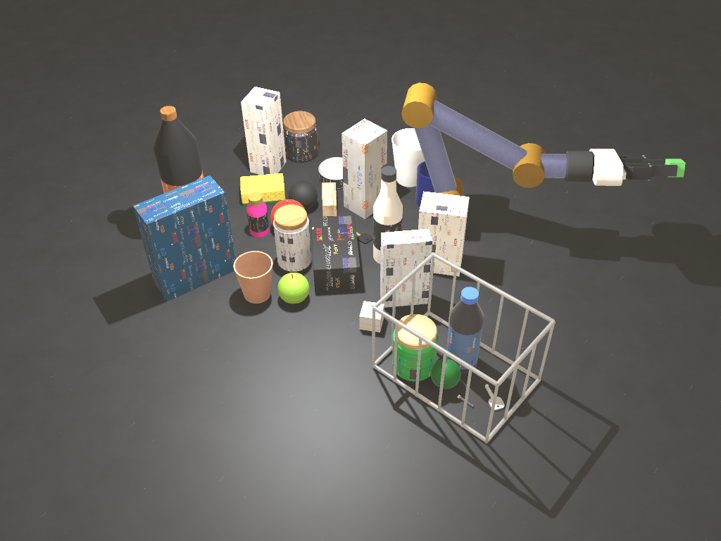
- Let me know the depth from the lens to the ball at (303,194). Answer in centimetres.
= 177
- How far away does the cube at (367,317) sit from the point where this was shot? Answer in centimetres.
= 153
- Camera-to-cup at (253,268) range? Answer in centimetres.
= 162
